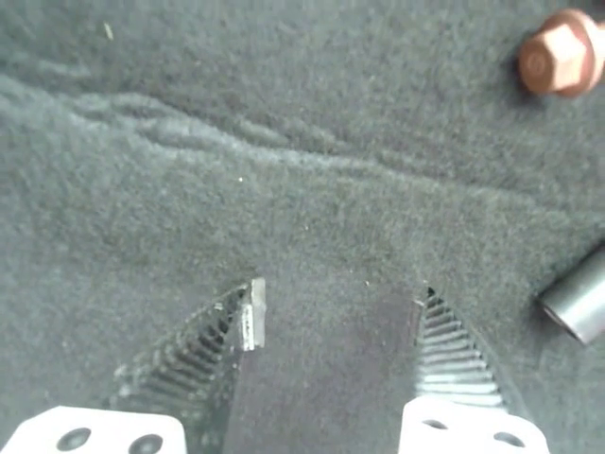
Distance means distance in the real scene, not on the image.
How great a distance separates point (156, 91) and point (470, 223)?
0.319 ft

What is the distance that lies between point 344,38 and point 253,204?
51 millimetres

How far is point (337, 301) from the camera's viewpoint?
13.5cm

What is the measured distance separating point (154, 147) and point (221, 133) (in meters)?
0.02

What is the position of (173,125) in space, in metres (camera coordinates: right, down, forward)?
(-0.036, -0.027, 0.117)

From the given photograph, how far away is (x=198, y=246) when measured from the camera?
0.13 metres

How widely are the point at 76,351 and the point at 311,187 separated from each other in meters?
0.09

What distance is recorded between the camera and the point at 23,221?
12.3 cm

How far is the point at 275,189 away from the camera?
123 mm

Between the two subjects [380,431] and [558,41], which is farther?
[380,431]

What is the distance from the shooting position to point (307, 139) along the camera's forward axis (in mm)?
119

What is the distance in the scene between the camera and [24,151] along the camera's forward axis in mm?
117

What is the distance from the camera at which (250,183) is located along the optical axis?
12.3 cm

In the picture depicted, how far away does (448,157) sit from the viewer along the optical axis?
122mm

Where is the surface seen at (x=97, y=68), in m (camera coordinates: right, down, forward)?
(-0.053, -0.041, 0.112)

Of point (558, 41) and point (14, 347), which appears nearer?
point (558, 41)

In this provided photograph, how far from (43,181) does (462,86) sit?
119 mm

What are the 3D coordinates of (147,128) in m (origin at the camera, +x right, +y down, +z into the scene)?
(-0.043, -0.027, 0.117)

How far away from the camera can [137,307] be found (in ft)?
0.43
